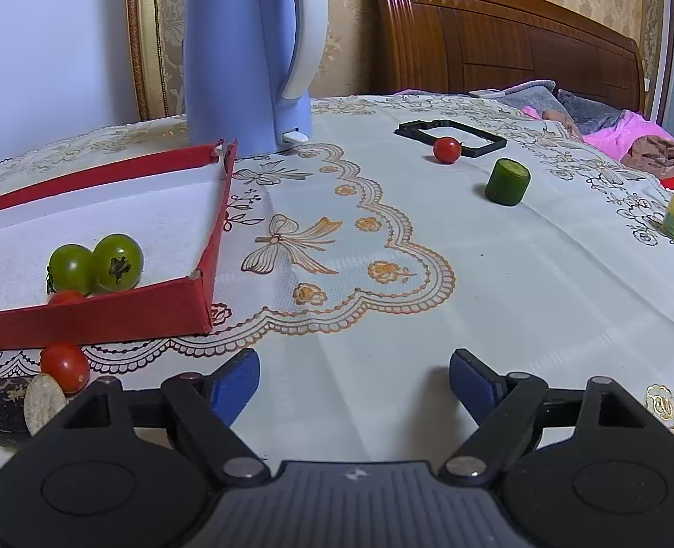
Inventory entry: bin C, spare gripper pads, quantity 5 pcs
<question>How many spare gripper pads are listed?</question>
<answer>5 pcs</answer>
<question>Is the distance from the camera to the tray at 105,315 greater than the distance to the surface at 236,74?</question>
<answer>no</answer>
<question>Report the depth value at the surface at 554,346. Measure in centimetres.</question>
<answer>about 16.5 cm</answer>
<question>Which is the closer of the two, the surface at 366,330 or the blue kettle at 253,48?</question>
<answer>the surface at 366,330</answer>
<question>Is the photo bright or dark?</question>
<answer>Fairly bright</answer>
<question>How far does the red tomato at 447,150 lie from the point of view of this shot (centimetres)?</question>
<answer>about 34.7 cm</answer>
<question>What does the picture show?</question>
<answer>A gripper reaches over a table with a patterned white cloth, holding small tomatoes, a red-edged box, pieces of vegetable and a blue jug-like container, with a wooden headboard behind.</answer>
